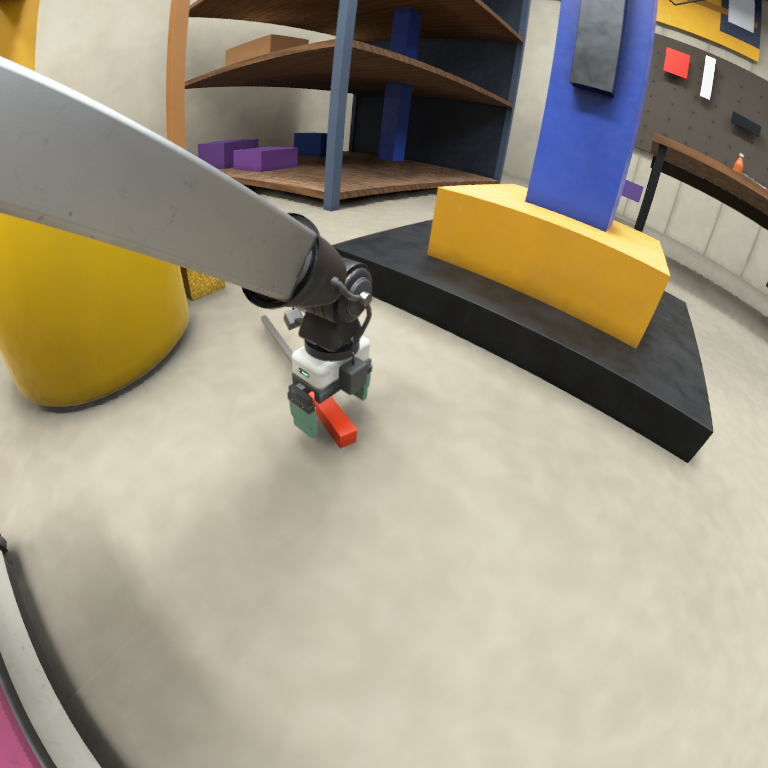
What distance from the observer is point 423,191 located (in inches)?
83.44

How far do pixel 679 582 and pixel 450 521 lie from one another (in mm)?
371

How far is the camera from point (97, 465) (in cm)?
41.3

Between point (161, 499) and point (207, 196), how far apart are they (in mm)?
386

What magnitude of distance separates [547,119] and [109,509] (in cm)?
113.2

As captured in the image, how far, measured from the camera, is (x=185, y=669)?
250 millimetres

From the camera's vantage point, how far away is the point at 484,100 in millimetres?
2195

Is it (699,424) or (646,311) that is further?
(646,311)

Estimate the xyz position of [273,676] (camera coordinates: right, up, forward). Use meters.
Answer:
(-0.108, -0.287, 0.266)

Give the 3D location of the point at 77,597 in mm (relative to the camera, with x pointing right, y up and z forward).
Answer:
(-361, -252, 268)

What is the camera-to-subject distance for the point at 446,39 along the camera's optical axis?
2.173m

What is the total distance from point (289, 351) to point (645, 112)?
5114 mm

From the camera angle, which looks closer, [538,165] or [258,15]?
[538,165]

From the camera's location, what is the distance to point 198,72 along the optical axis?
2308 millimetres

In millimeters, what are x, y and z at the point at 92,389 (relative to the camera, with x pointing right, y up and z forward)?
(-490, -9, 477)

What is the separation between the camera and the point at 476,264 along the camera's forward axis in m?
0.808

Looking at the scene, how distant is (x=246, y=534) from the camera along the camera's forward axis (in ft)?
1.264

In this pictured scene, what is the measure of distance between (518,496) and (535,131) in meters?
5.252

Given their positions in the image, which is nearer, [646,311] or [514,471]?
[514,471]

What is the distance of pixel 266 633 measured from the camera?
30.0 cm

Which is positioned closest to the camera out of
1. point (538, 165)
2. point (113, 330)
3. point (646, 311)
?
point (113, 330)

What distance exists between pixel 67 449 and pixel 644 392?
98.6 centimetres

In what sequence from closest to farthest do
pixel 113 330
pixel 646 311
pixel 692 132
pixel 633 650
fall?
pixel 633 650, pixel 113 330, pixel 646 311, pixel 692 132
